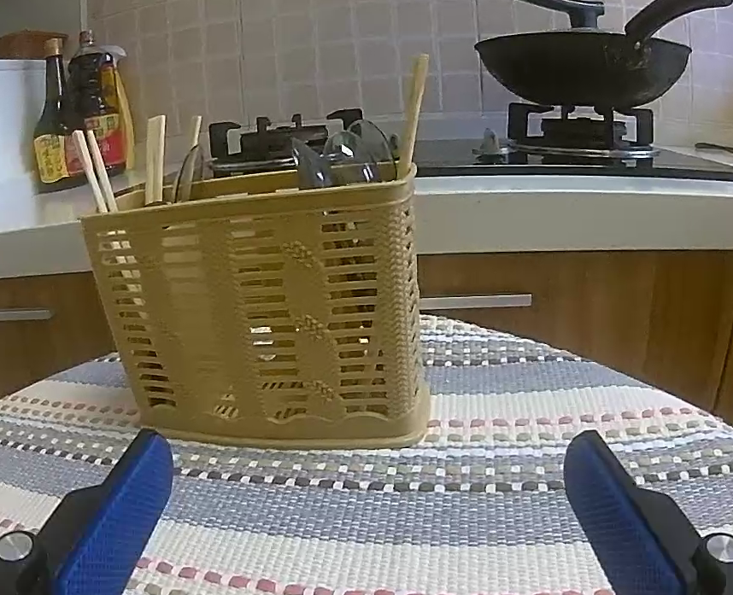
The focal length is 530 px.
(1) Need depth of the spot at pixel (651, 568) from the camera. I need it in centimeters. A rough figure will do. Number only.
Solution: 7
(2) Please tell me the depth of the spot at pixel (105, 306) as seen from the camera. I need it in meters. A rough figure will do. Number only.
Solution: 0.28
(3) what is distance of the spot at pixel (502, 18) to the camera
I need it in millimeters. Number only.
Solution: 867
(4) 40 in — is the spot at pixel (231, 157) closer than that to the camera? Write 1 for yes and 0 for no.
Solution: 1
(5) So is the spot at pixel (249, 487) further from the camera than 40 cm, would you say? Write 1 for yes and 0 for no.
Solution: 0
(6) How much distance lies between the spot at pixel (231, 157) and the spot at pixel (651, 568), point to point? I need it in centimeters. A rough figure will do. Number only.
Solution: 74
